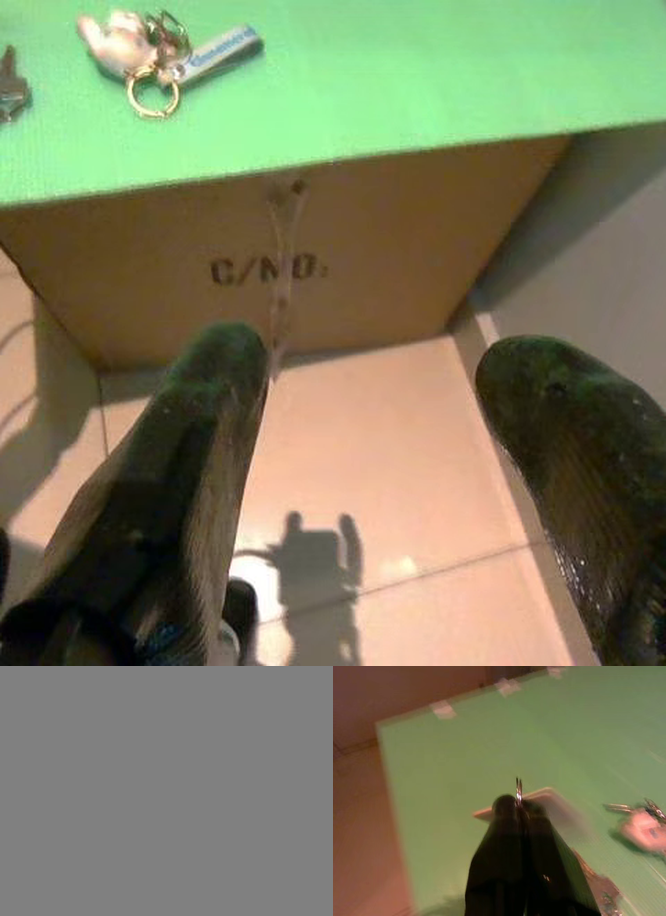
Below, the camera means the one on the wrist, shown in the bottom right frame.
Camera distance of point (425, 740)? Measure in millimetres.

Roughly 335 mm.

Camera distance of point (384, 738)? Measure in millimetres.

Roughly 351 mm.

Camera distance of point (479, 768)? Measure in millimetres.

Roughly 282 mm.

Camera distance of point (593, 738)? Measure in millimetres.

Roughly 295 mm.

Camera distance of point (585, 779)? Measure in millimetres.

Roughly 250 mm.

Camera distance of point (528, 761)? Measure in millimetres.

Roughly 280 mm.

